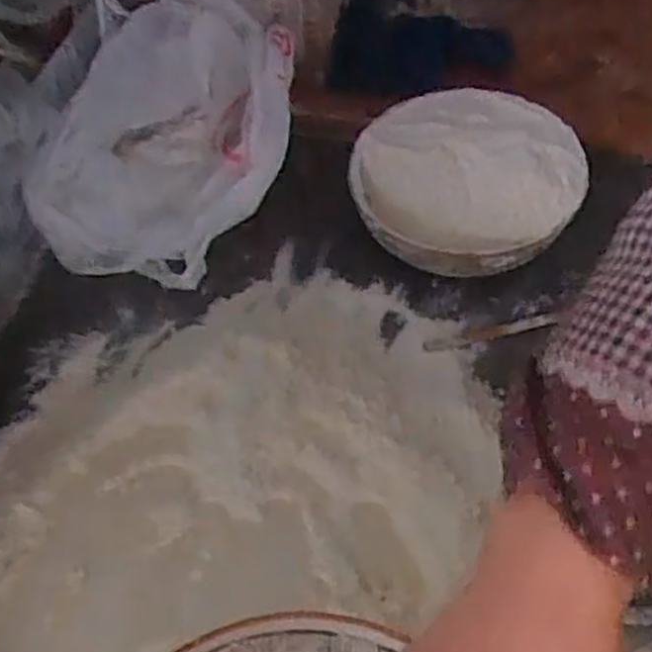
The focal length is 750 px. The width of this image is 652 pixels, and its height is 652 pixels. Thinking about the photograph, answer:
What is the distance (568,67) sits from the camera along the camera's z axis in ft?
2.49

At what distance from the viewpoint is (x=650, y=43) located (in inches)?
31.12

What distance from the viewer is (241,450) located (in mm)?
523

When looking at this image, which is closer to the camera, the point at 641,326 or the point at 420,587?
the point at 641,326

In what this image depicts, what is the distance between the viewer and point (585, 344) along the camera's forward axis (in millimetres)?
301

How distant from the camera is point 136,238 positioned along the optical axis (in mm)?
625

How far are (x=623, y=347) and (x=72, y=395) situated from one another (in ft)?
1.38

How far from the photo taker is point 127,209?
0.63m

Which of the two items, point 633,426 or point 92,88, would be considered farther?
point 92,88

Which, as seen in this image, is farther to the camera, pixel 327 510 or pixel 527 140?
pixel 527 140

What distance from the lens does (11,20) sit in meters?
0.64

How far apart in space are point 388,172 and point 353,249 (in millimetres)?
71

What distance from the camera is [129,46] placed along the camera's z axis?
681 millimetres

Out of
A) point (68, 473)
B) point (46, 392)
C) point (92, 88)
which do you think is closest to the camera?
point (68, 473)

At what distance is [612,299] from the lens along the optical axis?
0.996ft

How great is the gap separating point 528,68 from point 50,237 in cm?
48.3

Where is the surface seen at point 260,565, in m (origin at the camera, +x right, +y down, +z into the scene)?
(-0.043, 0.156, 0.488)

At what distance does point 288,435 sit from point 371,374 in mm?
80

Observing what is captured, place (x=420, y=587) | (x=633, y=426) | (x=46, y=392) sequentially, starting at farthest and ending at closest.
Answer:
1. (x=46, y=392)
2. (x=420, y=587)
3. (x=633, y=426)

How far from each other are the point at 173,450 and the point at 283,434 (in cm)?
8.0

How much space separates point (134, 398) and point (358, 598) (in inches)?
8.51

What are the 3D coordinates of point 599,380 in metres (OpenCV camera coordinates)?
(0.102, 0.020, 0.285)

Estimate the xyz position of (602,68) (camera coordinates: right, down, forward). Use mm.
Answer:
(275, -256, 759)
